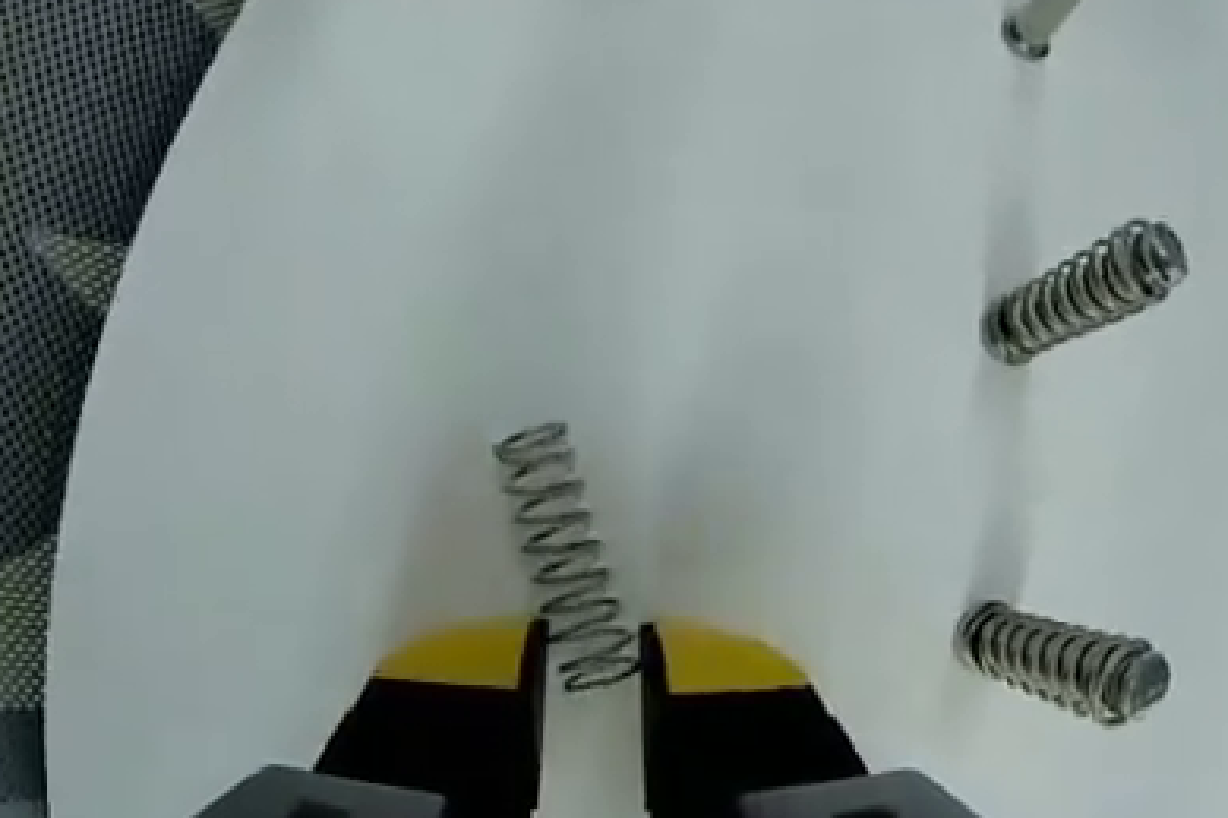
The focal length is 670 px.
Query: What's the loose spring @ (560,535)'s width? Tell me briefly.
Result: Looks like 0.016 m.
Query: Find the depth of the loose spring @ (560,535). Tell me briefly.
Result: Approximately 0.132 m.
